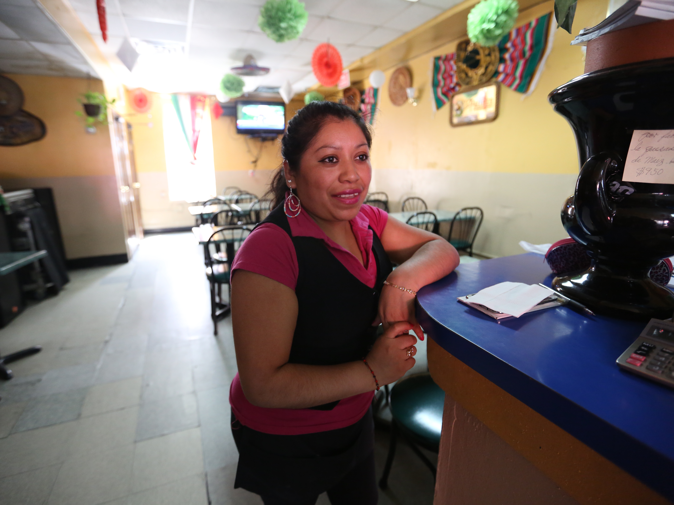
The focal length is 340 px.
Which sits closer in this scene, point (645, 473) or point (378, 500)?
point (645, 473)

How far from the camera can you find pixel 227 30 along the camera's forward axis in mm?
4241

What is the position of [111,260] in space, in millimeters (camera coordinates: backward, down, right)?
(-5294, 126, -3638)

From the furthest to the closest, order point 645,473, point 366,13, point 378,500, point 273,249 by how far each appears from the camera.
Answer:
1. point 366,13
2. point 378,500
3. point 273,249
4. point 645,473

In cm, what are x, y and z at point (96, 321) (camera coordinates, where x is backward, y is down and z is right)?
(-334, 71, -245)

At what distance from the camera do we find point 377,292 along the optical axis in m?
0.91

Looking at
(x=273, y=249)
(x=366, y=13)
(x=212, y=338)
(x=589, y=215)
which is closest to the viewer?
(x=589, y=215)

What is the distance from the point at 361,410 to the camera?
978mm

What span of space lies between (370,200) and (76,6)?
4496 mm

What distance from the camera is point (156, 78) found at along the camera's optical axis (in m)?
6.17

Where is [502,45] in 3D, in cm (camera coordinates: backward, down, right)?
(-390, -234, 186)

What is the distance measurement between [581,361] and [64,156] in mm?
6307

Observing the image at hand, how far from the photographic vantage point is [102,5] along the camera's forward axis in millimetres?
2272

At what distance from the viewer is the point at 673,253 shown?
1.84 ft

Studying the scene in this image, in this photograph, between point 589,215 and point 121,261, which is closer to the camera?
point 589,215

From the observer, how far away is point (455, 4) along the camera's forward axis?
12.4 ft

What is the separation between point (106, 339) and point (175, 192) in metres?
5.67

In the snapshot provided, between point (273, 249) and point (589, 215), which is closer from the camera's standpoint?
point (589, 215)

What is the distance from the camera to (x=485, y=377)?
54 cm

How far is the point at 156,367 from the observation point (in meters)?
2.60

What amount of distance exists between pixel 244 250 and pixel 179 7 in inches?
164

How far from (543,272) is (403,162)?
17.4 feet

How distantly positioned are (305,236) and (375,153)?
6.12 meters
